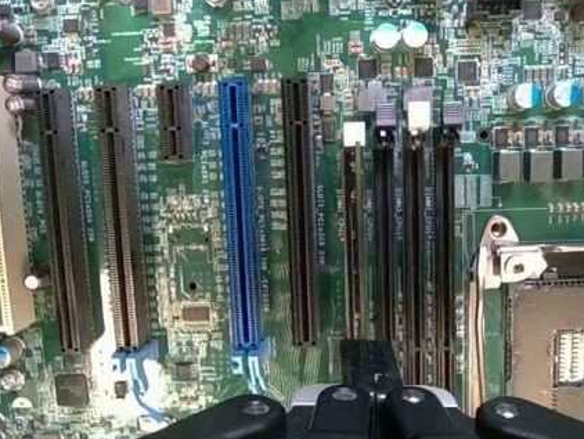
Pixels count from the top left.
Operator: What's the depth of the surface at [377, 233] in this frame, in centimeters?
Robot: Around 18.6 centimeters
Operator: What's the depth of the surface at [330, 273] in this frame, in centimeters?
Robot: Around 19.2 centimeters
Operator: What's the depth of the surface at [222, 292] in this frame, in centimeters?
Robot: Around 19.6 centimeters
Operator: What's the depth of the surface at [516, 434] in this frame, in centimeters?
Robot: Around 9.7 centimeters
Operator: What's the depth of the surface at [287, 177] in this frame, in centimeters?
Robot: Around 18.6 centimeters
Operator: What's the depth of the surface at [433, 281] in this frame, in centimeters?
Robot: Around 18.7 centimeters
